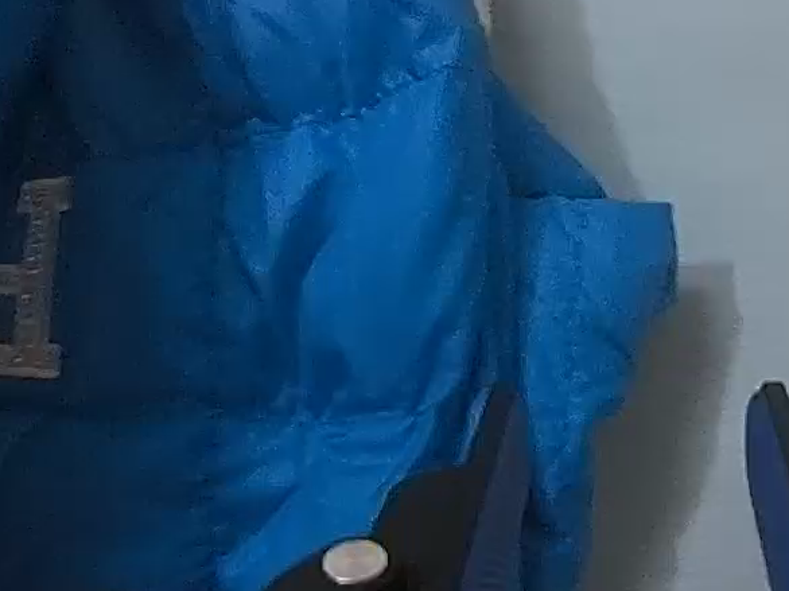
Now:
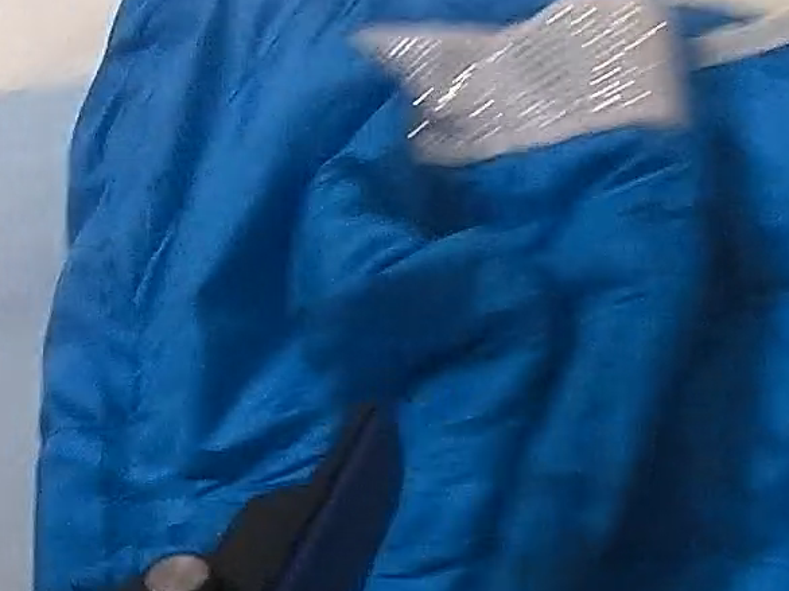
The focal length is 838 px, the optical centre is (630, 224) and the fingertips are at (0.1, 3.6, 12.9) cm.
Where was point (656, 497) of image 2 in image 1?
[129, 352]
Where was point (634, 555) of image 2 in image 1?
[106, 413]
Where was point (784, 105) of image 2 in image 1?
out of view
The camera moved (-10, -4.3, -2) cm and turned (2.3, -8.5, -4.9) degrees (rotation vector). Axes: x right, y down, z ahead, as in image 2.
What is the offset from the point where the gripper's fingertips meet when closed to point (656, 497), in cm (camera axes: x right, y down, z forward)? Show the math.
Same point in image 1: (129, 352)
Lens distortion: too large to triangulate
Depth by eye ≈ 21.4 cm
Right of the camera ≈ 0.7 cm
Down from the camera ≈ 7.3 cm
Offset = (right, down, depth) - fingertips = (0.7, 7.3, 21.4) - (0.1, 3.6, 12.9) = (0.6, 3.7, 8.5) cm
If I closed now, would that point be between the fingertips? no
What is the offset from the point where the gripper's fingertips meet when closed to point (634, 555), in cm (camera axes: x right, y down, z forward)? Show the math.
Same point in image 1: (106, 413)
Lens distortion: too large to triangulate
Depth by eye ≈ 21.2 cm
Right of the camera ≈ 0.1 cm
Down from the camera ≈ 8.9 cm
Offset = (right, down, depth) - fingertips = (0.1, 8.9, 21.2) - (0.1, 3.6, 12.9) = (0.0, 5.3, 8.3) cm
If I closed now, would that point be between the fingertips? no
